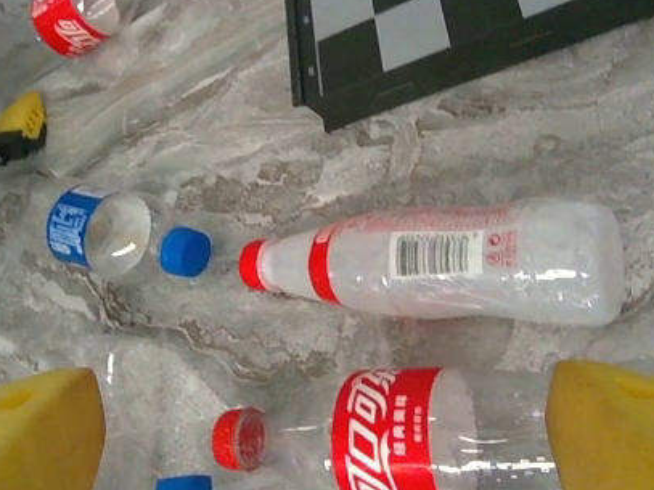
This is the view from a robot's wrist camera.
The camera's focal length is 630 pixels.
<question>Working rightmost-first in the camera view, which should be grasped before the other, the plastic bottle at <532, 261> or the red cap at <240, 431>?
(1) the plastic bottle
(2) the red cap</question>
<answer>1</answer>
<question>If the robot grabbed the plastic bottle at <532, 261> when it meant to grab the red cap at <240, 431>, did it err to the left or right?
(1) right
(2) left</question>
<answer>1</answer>
